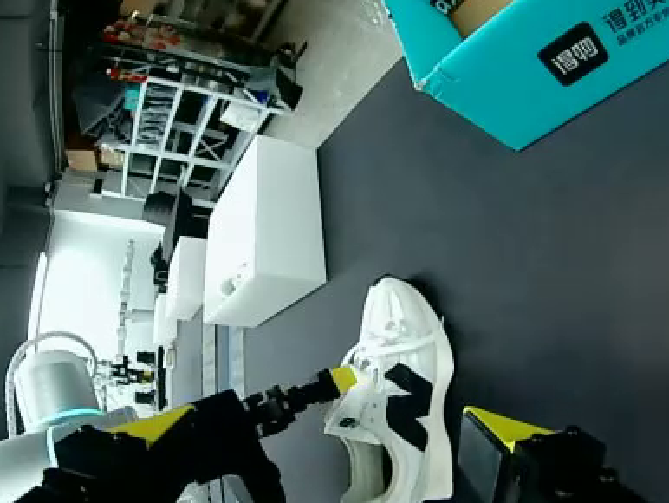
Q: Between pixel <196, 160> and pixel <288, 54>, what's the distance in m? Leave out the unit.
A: 1.66
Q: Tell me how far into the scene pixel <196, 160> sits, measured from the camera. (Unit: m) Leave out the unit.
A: 4.09
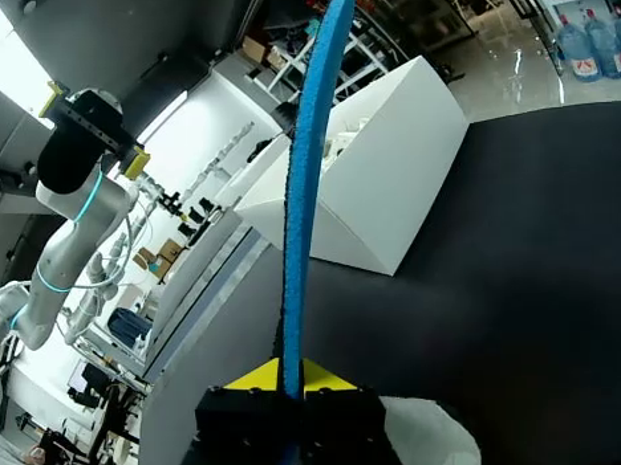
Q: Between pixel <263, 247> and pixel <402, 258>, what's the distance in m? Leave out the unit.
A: 0.51
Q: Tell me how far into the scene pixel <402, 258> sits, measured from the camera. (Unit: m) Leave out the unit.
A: 0.32
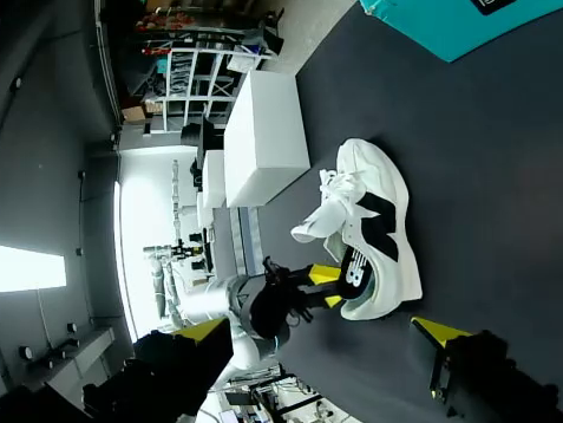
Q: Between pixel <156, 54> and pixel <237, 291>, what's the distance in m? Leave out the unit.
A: 3.45
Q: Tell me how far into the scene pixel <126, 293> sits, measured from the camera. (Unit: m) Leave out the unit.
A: 3.95
